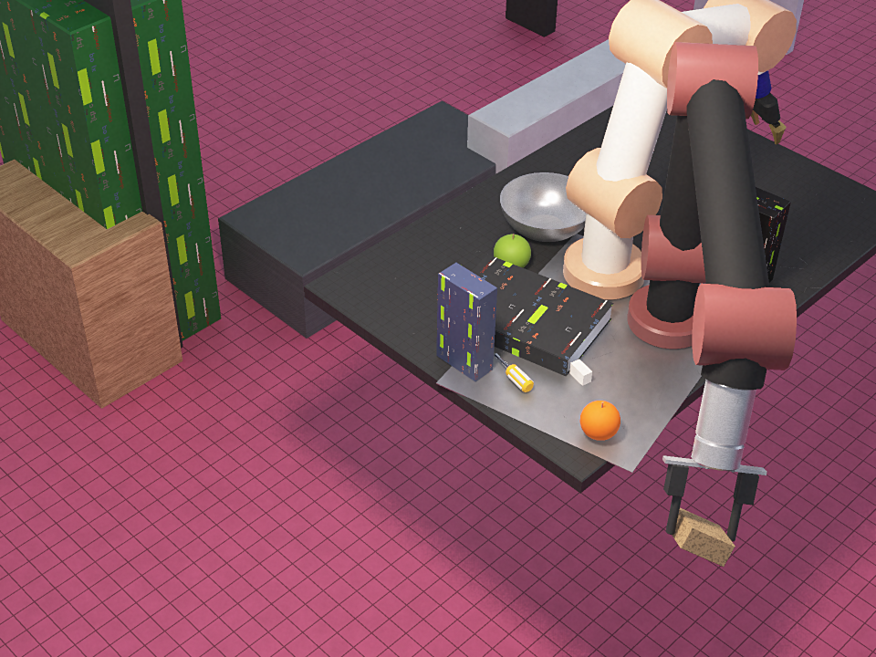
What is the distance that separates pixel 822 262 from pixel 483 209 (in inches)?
23.87

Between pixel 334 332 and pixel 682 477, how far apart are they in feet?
5.711

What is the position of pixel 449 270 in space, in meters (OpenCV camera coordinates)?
(0.017, -0.088, 2.028)

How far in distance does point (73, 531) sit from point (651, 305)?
1401 mm

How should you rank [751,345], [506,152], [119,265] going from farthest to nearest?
1. [506,152]
2. [119,265]
3. [751,345]

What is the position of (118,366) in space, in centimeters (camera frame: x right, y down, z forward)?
(-74.0, 8.8, 309.0)

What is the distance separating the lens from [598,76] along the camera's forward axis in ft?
12.066

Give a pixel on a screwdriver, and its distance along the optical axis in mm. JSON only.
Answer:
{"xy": [516, 375], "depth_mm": 2073}

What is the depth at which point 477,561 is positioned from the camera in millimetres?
2804

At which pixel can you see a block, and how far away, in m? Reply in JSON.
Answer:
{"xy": [580, 372], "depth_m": 2.078}

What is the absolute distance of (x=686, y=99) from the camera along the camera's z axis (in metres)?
1.842

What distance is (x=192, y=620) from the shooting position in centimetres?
268.3

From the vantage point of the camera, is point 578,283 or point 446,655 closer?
point 578,283

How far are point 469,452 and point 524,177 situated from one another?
0.844 metres

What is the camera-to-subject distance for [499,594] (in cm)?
274.1

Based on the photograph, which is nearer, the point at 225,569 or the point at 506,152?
the point at 225,569

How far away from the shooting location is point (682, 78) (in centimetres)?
182.9

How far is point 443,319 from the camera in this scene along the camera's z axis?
2071 mm

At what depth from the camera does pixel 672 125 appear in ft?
8.697
